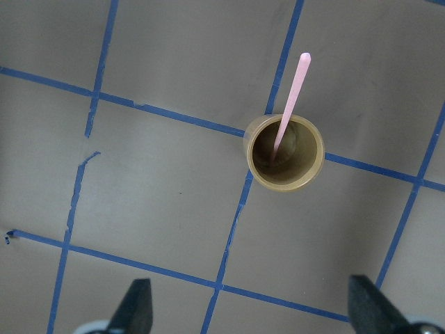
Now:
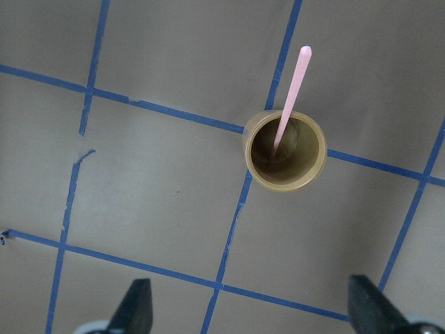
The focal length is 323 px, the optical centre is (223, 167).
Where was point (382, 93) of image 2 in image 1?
[377, 99]
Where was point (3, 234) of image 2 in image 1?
[7, 234]
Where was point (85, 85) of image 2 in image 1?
[91, 90]
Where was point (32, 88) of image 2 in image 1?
[40, 91]
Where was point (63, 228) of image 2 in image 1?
[67, 228]
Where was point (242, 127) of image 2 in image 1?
[242, 131]
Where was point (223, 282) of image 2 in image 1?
[223, 283]
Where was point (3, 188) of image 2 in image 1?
[8, 189]
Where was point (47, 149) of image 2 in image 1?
[53, 150]
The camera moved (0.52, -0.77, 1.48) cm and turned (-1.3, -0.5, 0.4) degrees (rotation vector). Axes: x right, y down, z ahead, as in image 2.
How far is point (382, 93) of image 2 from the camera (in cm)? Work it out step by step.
Match in image 1: (377, 99)
Lens distortion: small
Without the rotation = (377, 99) rotated by (1.3, 0.5, -0.4) degrees = (381, 90)
Disparity in y = 90 - 93 = -3 px, too small to triangulate
Depth by eye ≈ 42.9 cm
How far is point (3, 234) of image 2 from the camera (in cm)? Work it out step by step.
Match in image 1: (7, 234)
Lens distortion: small
Without the rotation = (7, 234) rotated by (1.3, 0.5, -0.4) degrees = (12, 228)
Disparity in x = 12 - 3 = 9 px, too small to triangulate
Depth by eye ≈ 49.2 cm
